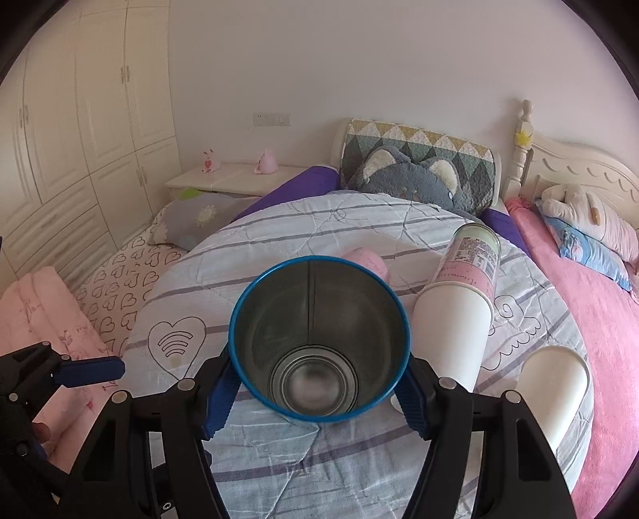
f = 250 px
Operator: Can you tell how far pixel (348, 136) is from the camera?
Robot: 36.9 inches
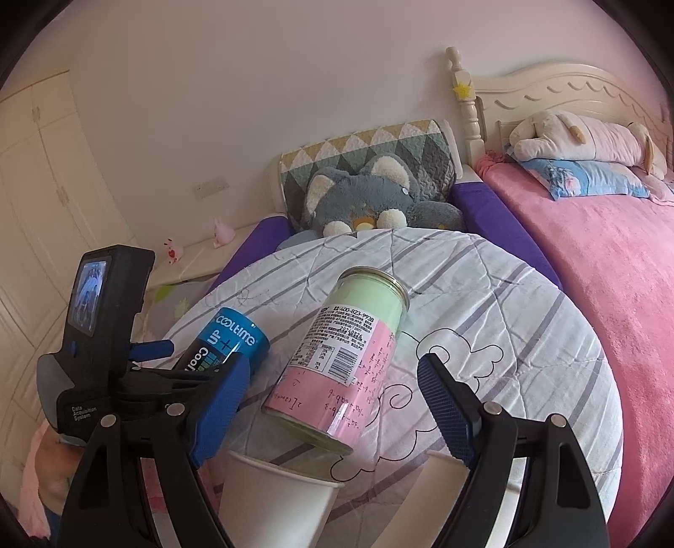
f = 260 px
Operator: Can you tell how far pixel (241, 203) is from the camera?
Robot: 49.5 inches
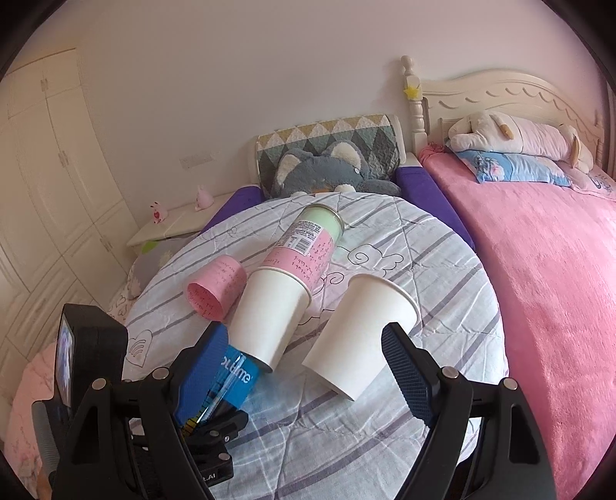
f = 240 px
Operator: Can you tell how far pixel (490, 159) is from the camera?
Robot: 26.5 inches
